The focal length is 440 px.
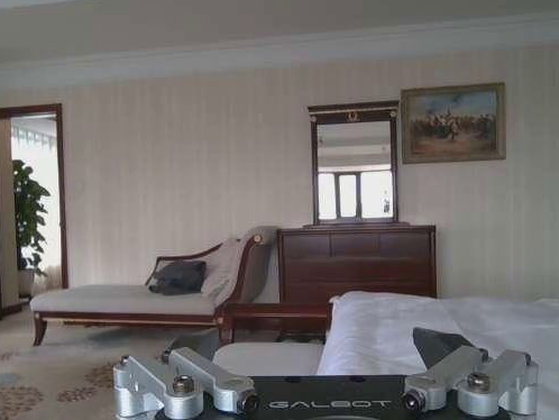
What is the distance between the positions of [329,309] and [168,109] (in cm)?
287.1

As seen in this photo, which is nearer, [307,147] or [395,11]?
[395,11]

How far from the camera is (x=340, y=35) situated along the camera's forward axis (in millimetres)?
3741

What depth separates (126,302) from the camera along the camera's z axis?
10.623 ft

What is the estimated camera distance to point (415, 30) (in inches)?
142.93

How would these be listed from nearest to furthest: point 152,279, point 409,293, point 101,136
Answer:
point 409,293 < point 152,279 < point 101,136

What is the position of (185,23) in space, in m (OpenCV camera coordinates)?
(-0.718, -1.432, 3.502)

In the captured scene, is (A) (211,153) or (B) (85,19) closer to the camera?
(B) (85,19)

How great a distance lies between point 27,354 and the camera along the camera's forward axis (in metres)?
3.189

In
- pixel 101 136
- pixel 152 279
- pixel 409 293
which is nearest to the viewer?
pixel 409 293

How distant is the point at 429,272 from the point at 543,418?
2.607 meters

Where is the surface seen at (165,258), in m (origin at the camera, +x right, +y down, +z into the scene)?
(-1.001, 0.436, 3.910)

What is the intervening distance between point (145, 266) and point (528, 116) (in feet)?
11.333

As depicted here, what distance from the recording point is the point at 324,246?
3.244 metres

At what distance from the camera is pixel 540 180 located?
11.221 feet

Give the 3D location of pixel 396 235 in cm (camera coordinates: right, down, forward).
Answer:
(84.6, 18.5, 315.6)

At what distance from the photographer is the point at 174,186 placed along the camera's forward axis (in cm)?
398.5

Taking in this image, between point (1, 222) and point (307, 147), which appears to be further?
point (1, 222)

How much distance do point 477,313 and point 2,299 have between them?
4.719 meters

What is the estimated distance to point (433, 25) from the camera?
3575 mm

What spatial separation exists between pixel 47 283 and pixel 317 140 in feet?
12.513

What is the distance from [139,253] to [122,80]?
157.3 centimetres

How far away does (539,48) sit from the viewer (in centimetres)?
345.2
